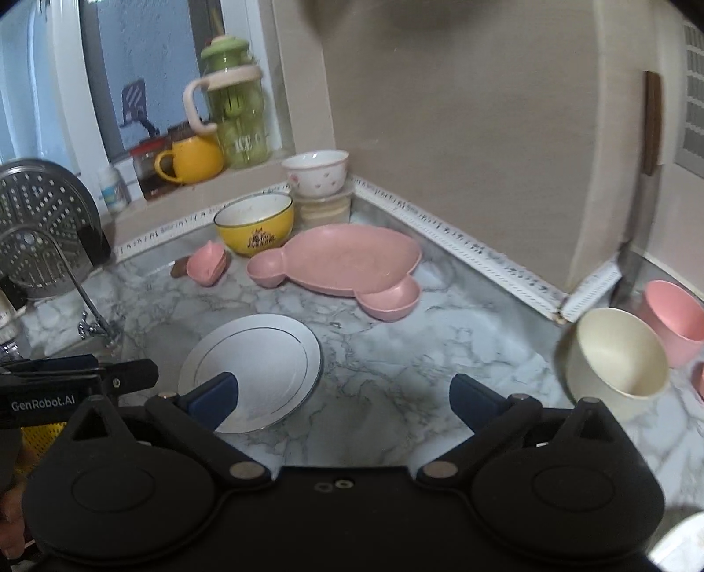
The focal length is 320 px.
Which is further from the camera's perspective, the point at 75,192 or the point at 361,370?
the point at 75,192

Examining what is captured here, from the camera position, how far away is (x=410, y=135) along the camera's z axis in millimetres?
367

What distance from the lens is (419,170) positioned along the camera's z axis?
38.4 cm

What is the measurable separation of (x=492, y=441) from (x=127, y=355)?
44.0cm

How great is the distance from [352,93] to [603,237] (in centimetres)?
40.5

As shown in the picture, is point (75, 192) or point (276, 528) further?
point (75, 192)

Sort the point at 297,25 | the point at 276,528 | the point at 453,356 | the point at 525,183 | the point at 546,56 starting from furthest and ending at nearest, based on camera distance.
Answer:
the point at 297,25 → the point at 453,356 → the point at 525,183 → the point at 546,56 → the point at 276,528

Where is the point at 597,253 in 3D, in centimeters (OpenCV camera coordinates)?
(25.2, -4.4, 25.2)

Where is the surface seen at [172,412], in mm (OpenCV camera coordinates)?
(-46, 31, 75)

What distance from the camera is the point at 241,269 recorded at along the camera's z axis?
48.7cm

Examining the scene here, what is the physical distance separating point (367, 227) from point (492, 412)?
0.410 m

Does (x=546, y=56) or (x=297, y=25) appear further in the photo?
(x=297, y=25)

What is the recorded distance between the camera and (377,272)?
0.433m

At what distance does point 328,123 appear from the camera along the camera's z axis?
538mm

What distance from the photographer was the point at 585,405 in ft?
0.240

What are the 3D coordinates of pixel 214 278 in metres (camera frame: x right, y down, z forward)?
(-0.193, -0.030, 0.458)

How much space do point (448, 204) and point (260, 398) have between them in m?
0.296

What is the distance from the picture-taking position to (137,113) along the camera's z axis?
1.342 ft

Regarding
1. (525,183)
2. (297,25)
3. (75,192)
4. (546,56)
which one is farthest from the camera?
(297,25)

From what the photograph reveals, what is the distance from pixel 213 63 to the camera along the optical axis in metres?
0.409

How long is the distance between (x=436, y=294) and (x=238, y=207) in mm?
355

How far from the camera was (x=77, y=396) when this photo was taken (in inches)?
4.63

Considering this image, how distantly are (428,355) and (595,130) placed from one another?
10.08 inches
